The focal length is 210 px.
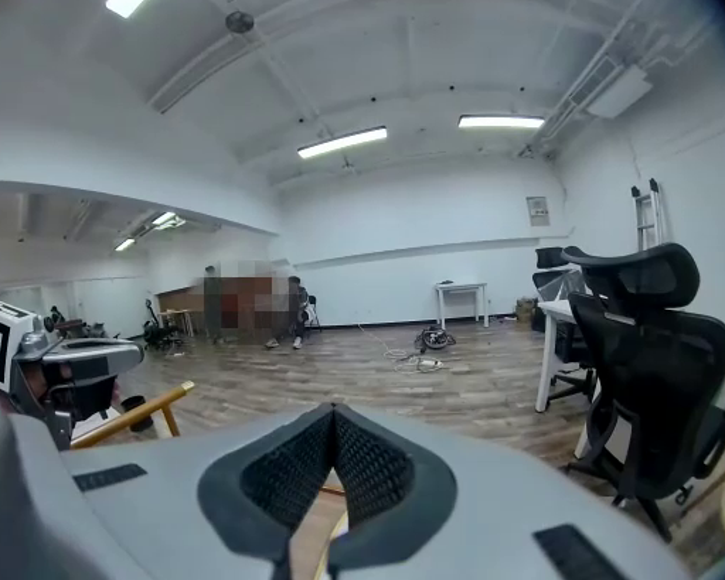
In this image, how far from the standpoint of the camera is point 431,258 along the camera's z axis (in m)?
3.94

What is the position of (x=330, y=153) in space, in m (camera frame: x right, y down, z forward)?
(-0.499, -2.368, 3.367)

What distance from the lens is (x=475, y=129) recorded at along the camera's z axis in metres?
2.95

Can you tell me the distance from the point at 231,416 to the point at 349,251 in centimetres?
337.9

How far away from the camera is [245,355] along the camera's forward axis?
3.00 metres

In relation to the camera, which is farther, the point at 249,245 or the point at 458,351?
the point at 249,245

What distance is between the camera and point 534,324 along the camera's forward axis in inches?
114.17

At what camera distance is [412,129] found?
3.00 m

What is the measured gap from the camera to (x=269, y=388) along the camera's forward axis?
1949 millimetres

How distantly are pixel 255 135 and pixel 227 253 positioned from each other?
3066 mm

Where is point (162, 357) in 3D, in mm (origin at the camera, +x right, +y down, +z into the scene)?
(-3767, 1248, 2941)

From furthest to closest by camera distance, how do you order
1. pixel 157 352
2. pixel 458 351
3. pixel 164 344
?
pixel 164 344 > pixel 157 352 > pixel 458 351

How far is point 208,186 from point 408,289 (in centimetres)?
367.2

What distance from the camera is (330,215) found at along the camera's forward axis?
412.7 cm

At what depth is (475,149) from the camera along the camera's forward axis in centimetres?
339.8

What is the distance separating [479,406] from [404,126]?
3.72m

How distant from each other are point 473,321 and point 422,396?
8.703 ft

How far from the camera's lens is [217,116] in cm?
206.1

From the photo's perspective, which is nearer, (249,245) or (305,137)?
(305,137)

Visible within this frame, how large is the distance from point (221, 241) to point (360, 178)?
144.60 inches

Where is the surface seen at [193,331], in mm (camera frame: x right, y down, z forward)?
(-4648, 1121, 4810)

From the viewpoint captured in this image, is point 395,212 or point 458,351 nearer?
point 458,351

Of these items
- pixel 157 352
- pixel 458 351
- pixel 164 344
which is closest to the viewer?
pixel 458 351
